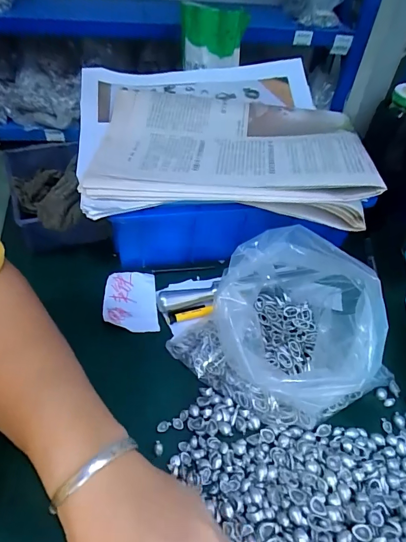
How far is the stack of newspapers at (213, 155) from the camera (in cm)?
44.3
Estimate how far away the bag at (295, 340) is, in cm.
33.6
